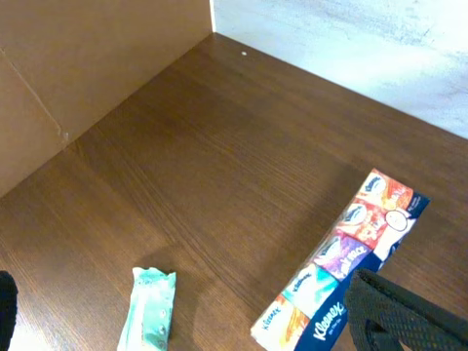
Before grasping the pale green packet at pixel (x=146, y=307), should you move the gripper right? No.
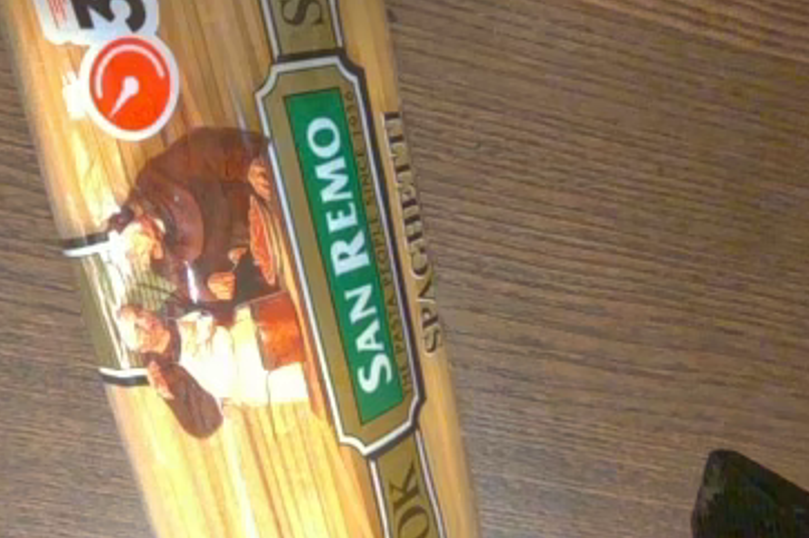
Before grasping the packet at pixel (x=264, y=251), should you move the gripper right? No.
